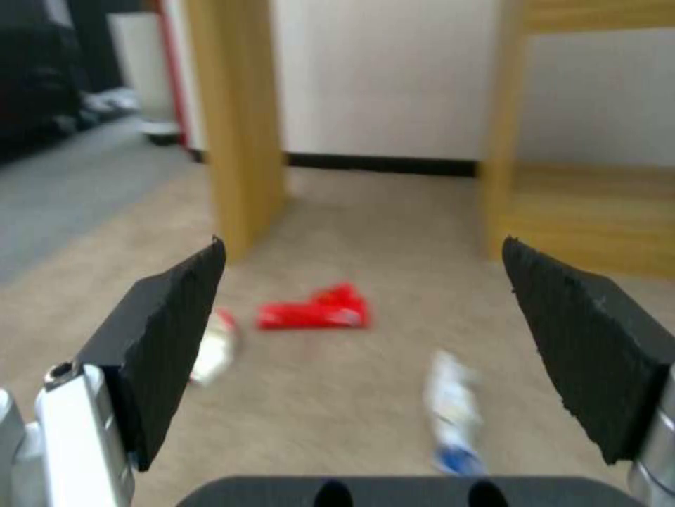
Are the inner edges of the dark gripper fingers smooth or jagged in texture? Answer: Jagged
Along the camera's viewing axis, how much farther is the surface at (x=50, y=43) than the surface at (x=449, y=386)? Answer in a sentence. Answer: The distance from the camera to the surface at (x=50, y=43) exceeds that to the surface at (x=449, y=386) by 124.6 cm.
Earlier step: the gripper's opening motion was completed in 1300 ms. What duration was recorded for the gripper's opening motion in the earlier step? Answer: 1300 ms
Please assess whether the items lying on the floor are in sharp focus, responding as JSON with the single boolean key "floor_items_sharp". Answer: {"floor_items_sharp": false}
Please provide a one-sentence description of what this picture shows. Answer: The picture shows a view between two dark gripper fingers of a beige floor on which a red item and two mostly white items lie near light wooden furniture, with a white wall behind.
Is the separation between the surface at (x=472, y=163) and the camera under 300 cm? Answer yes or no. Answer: yes
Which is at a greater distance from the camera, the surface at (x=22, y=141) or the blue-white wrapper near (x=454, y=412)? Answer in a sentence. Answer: Between the surface at (x=22, y=141) and the blue-white wrapper near (x=454, y=412), the one lying at greater depth is the surface at (x=22, y=141).
